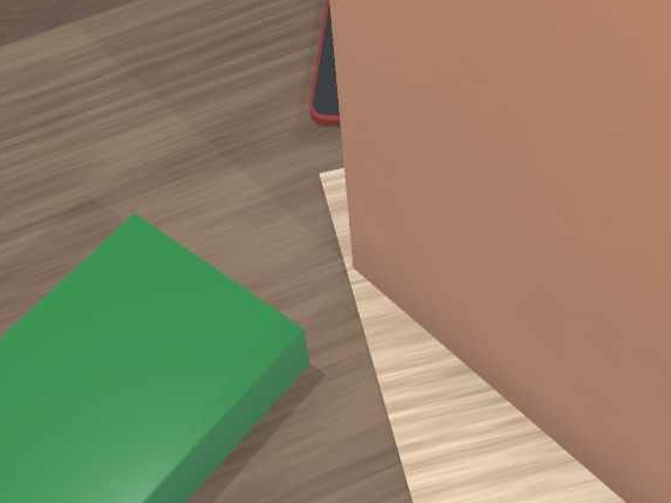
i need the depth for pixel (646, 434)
Close to 42.4 centimeters.
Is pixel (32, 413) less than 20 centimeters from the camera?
No
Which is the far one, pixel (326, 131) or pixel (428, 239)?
Pixel (326, 131), by depth.
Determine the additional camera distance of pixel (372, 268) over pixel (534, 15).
Something like 21.7 centimeters.
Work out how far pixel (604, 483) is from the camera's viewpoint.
The camera is 48.2 centimeters from pixel (604, 483).
